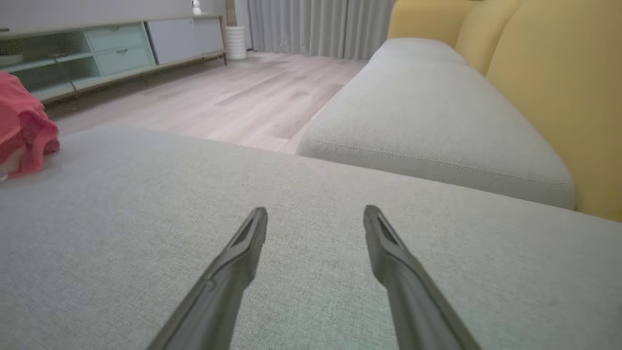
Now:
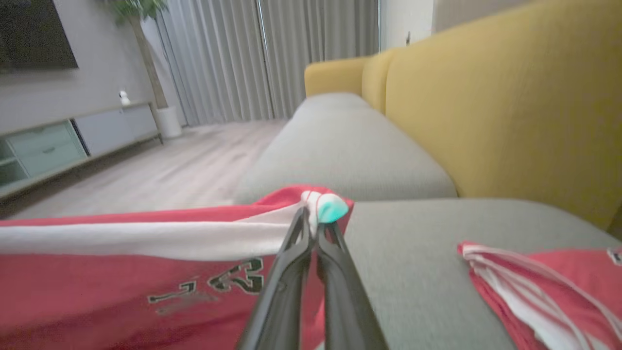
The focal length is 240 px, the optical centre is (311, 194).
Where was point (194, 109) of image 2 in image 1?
[261, 32]
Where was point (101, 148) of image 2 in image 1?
[169, 58]
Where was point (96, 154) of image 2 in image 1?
[164, 64]
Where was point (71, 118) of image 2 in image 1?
[144, 21]
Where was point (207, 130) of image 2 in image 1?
[271, 58]
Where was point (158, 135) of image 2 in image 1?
[223, 54]
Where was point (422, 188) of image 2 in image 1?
[537, 186]
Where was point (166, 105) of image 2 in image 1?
[235, 23]
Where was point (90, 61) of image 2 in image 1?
out of view
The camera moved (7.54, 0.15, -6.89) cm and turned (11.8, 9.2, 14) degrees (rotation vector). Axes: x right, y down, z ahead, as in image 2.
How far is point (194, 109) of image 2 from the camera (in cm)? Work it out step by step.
In image 1: (261, 32)
Lens distortion: small
Without the rotation = (261, 32) rotated by (-11.8, -9.2, -14) degrees = (196, 109)
Shift in x = 196 − 194 = 2 px, too small to triangulate
Depth ≈ 372.1 cm
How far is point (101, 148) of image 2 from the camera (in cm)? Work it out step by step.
In image 1: (169, 58)
Lens distortion: small
Without the rotation = (169, 58) rotated by (-11.8, -9.2, -14) degrees = (100, 148)
Shift in x = 100 − 101 = -1 px, too small to triangulate
Depth ≈ 204.5 cm
